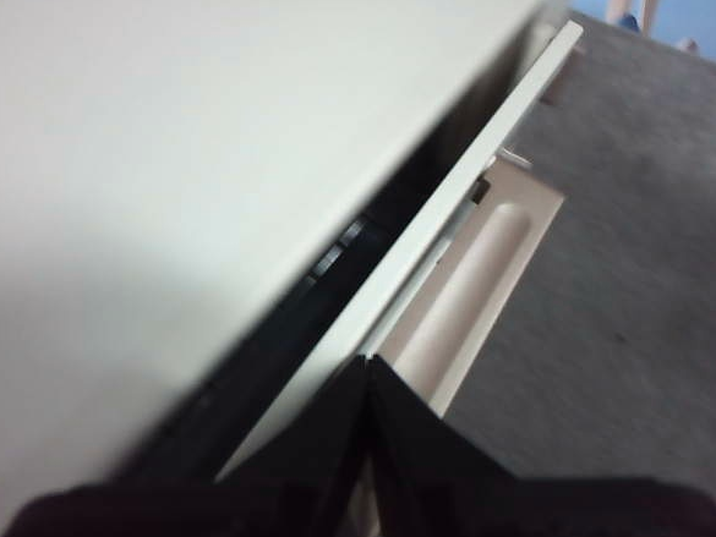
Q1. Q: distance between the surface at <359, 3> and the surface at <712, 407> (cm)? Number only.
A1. 31.7

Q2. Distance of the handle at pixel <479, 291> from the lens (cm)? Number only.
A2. 15.5

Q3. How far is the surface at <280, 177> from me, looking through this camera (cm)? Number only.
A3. 15.0

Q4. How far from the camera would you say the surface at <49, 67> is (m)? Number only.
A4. 0.146

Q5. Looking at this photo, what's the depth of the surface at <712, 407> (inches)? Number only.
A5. 13.3

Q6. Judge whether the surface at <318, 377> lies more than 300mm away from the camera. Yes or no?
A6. no

